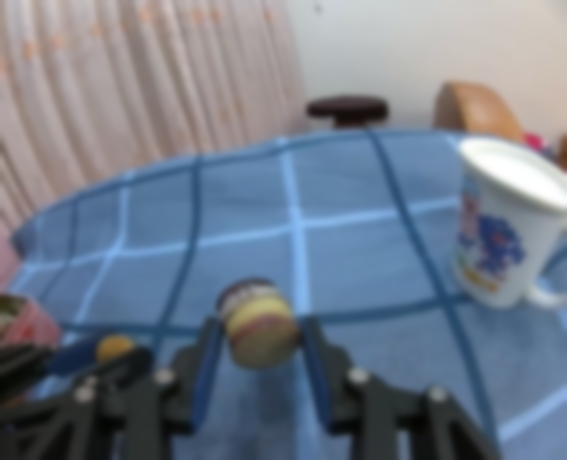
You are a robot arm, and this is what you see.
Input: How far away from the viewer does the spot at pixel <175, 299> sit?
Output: roughly 20.3 cm
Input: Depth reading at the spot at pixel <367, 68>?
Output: roughly 193.7 cm
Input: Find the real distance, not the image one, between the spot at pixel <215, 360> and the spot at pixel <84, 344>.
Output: roughly 10.5 cm
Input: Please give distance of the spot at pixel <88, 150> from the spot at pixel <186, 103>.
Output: roughly 58.3 cm
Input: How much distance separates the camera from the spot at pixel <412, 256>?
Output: roughly 20.4 cm
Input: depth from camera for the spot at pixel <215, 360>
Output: roughly 9.0 cm
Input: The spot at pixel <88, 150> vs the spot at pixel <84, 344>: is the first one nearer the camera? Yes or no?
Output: no
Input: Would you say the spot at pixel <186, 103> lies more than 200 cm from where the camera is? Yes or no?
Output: no
